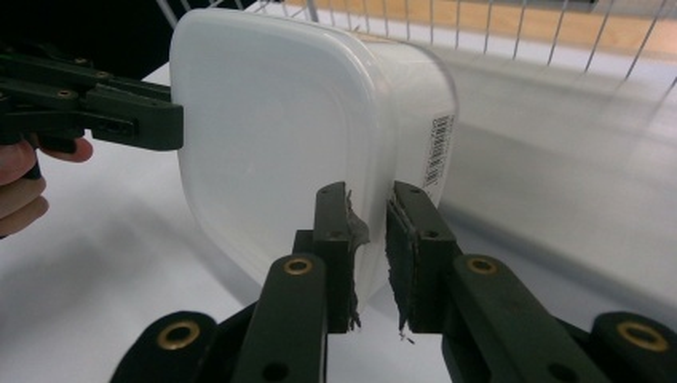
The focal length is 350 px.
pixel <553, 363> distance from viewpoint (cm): 4.6
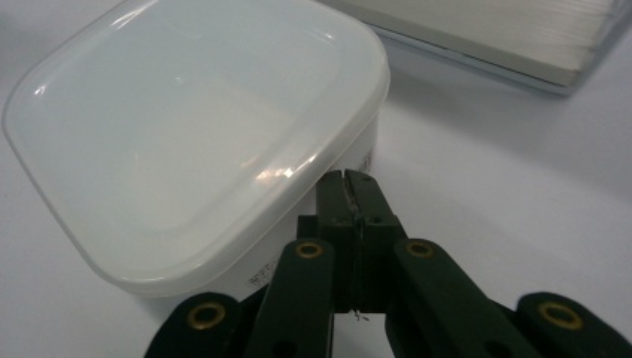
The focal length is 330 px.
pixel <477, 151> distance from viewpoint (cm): 15.4
